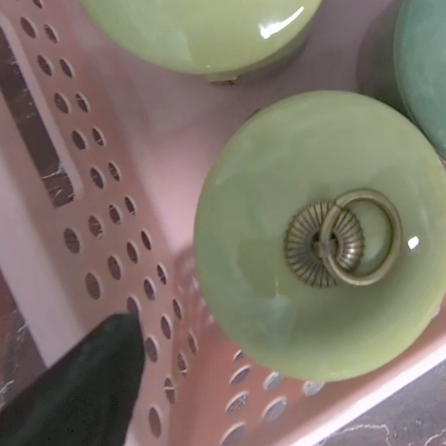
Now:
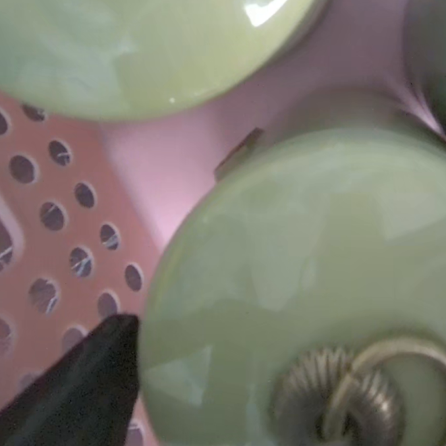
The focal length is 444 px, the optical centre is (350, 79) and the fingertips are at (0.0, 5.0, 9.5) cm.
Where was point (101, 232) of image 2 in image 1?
[123, 200]
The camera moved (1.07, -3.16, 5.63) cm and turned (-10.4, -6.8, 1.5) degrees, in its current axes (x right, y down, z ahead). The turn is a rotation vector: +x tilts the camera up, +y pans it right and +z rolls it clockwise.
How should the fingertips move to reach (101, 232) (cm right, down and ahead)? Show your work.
Match in image 1: (123, 200)
Lens distortion: small
With the camera's turn undone = (123, 200) rotated by (10.4, 6.8, -1.5) degrees = (194, 117)
Disparity in y = 117 - 232 = -115 px
Pixels from centre = 117 - 79 = 38 px
Depth = (focal length * move down - pixels from centre * move ahead) / disparity = (444 * (-3.16) - 38 * 5.63) / (-115) = (-1403.04 - 213.94) / (-115) = -1616.98 / (-115) = 14.1 cm
Right of the camera: about -8.0 cm
Down from the camera: about 4.5 cm
From the fingertips = (right, down, depth) - fingertips = (-8.0, 4.5, 14.1) - (0.0, 5.0, 9.5) = (-8.0, -0.5, 4.6) cm
Between the fingers? no
